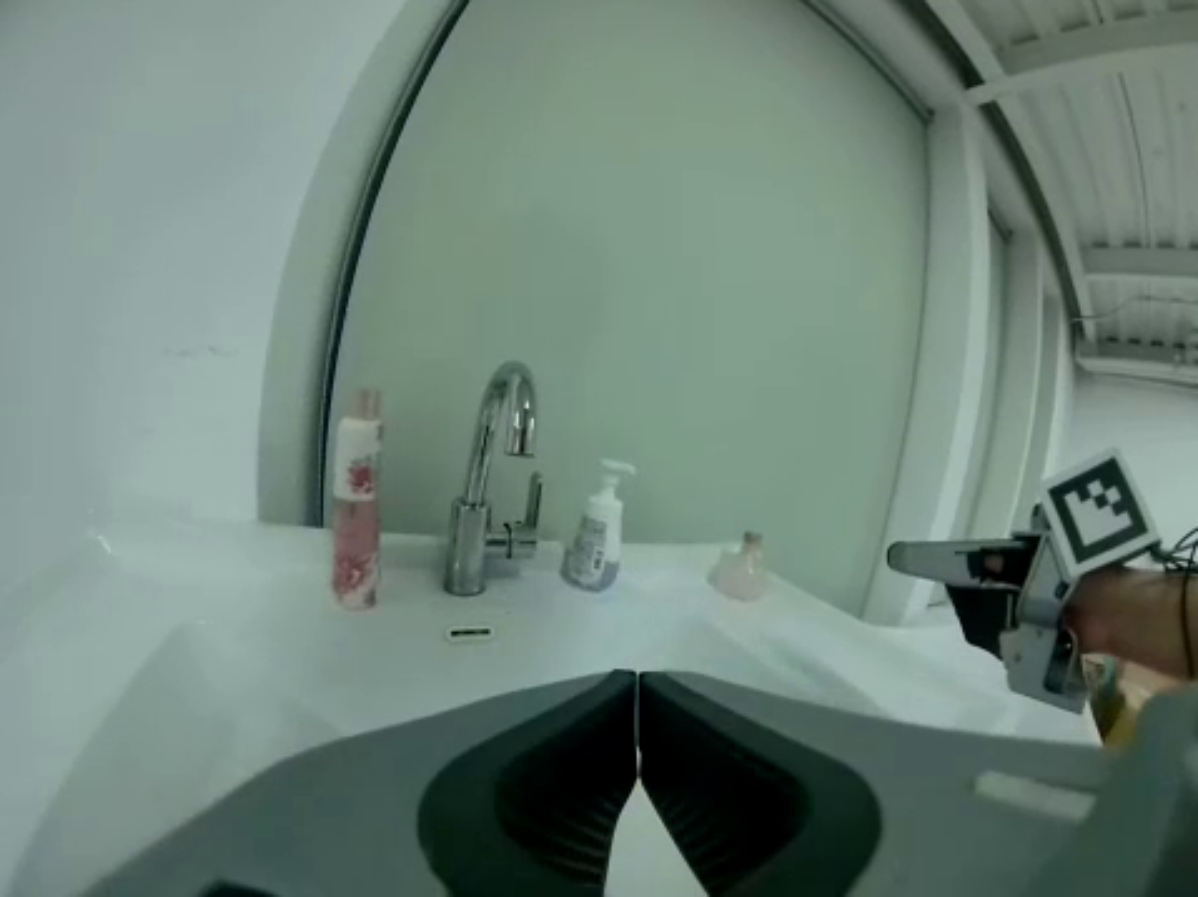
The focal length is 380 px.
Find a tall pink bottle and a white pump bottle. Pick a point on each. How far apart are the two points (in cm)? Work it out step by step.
Tall pink bottle: at (354, 499), depth ≈ 30.0 cm
White pump bottle: at (597, 529), depth ≈ 46.3 cm
Offset in the image plane ≈ 21.4 cm
Depth offset = 46.3 - 30.0 = 16.3 cm
Straight-line distance = sqrt(offset in the image plane^2 + depth offset^2) = sqrt(21.4^2 + 16.3^2) = 26.9 cm
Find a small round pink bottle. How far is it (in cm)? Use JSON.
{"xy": [740, 570], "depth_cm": 59.2}
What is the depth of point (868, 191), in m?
0.83
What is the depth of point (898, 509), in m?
1.11
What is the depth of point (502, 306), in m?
0.54
